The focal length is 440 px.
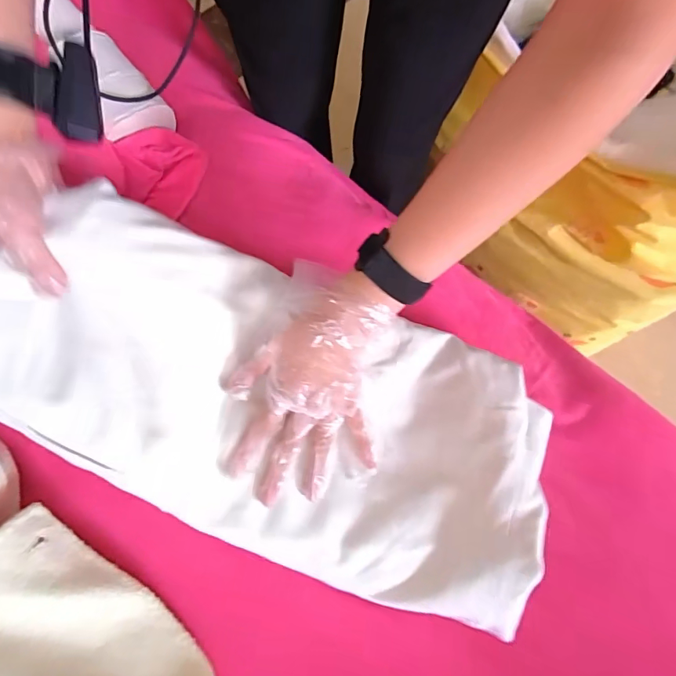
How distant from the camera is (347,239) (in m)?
0.472

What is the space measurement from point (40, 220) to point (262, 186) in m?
0.274

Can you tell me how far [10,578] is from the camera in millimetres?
316

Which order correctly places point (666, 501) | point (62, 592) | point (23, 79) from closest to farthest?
point (23, 79) → point (62, 592) → point (666, 501)

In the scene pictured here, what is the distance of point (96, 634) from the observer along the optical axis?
342mm

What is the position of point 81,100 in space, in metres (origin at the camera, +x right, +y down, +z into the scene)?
(-0.193, -0.178, 0.303)

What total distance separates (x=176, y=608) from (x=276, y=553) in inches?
3.92

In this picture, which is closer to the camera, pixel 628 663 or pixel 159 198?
pixel 628 663

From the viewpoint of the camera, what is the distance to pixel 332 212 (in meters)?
0.496

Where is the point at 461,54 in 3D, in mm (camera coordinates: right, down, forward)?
(128, -299, 454)

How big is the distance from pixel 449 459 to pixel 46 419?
30.7cm

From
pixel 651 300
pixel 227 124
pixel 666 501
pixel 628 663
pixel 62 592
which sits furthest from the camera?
pixel 651 300

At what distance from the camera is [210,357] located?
0.350 meters

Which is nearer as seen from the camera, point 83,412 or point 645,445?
point 83,412

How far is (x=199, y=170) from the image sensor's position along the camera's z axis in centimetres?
50.4

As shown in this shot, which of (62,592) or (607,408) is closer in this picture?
(62,592)

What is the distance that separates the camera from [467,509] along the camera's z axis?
0.355 metres

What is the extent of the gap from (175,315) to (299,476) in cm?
16.3

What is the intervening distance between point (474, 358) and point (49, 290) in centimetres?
35.2

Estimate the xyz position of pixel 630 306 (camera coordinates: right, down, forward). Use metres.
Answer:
(0.408, -0.048, 0.653)

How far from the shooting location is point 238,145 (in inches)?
21.28

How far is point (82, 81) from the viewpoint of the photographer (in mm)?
303

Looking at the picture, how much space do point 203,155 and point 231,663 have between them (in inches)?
20.10
